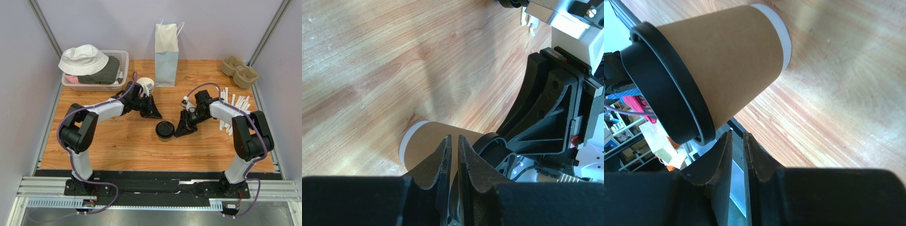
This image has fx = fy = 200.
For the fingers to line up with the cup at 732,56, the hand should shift 0.002 m left.
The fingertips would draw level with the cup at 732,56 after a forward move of 0.019 m.
